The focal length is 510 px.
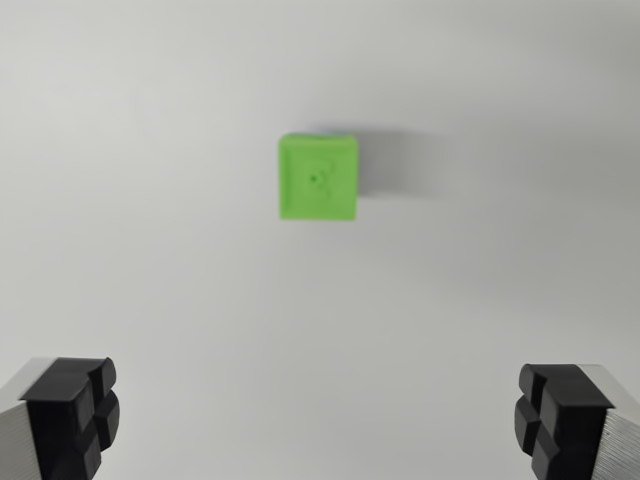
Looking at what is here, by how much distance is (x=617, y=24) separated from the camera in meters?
0.417

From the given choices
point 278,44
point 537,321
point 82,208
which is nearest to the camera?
point 278,44

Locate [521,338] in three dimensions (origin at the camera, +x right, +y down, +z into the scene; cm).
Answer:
(18.9, 9.5, 49.7)

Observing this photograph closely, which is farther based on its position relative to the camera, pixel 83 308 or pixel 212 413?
pixel 212 413

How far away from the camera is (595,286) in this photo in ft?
1.580

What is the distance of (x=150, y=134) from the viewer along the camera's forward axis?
440 millimetres

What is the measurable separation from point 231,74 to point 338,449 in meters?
0.383

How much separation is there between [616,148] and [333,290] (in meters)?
0.280

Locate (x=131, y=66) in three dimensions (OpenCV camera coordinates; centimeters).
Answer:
(-16.3, -14.6, 42.5)

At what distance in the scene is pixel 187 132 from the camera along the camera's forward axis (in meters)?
0.440

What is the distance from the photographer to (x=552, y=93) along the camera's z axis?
0.433 meters

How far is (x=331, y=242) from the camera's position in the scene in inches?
18.42

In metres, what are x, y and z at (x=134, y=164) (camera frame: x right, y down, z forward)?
(-0.169, -0.068, 0.447)

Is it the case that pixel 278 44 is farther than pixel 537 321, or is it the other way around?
pixel 537 321

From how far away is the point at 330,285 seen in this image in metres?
0.479

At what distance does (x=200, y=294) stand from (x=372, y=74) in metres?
0.254

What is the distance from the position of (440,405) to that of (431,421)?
0.021 m

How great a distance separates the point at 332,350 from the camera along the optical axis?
1.635 feet

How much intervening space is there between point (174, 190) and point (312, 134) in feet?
0.437

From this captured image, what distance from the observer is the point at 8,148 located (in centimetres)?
44.2

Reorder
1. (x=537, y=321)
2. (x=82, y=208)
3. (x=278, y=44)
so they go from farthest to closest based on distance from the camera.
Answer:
1. (x=537, y=321)
2. (x=82, y=208)
3. (x=278, y=44)

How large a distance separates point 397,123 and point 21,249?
35.9 centimetres
